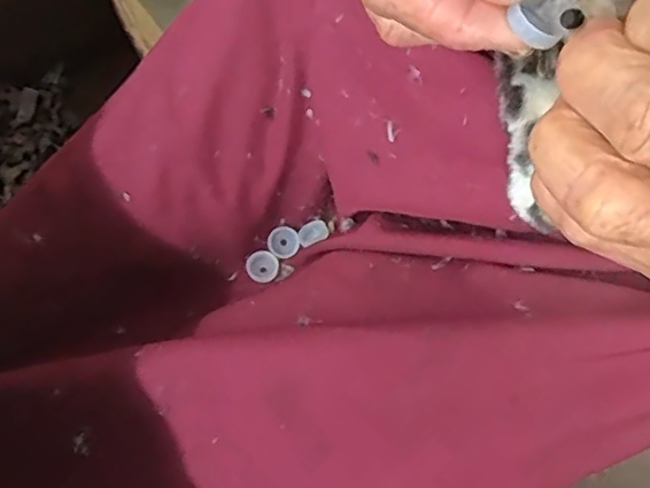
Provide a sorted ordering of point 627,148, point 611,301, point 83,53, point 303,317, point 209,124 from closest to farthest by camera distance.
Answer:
point 627,148, point 611,301, point 303,317, point 209,124, point 83,53

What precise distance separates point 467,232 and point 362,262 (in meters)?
0.05

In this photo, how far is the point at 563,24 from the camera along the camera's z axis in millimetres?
173

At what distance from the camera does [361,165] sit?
11.91 inches

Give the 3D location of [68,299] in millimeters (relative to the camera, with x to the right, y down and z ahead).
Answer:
(-125, 27, 330)

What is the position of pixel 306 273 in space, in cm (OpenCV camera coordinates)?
(-0.9, 1.4, 31.4)

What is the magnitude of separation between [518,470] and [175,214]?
0.655 feet

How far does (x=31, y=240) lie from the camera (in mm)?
327

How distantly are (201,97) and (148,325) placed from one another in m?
0.12

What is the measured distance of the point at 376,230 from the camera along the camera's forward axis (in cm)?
30.1

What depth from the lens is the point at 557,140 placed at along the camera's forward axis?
153mm

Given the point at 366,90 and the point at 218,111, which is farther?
the point at 218,111

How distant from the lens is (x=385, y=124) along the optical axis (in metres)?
0.29

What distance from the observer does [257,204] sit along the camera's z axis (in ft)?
1.13

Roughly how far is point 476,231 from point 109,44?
0.78 metres

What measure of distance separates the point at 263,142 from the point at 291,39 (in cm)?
5.2

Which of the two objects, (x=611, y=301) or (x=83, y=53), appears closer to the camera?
(x=611, y=301)

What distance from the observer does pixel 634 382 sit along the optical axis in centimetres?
24.8

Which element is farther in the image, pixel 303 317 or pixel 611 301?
pixel 303 317

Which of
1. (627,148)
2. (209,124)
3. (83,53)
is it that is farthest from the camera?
(83,53)

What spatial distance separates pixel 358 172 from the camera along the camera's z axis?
305mm

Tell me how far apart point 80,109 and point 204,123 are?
64.4 centimetres

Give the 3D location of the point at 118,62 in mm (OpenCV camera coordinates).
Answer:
(-287, -253, 937)
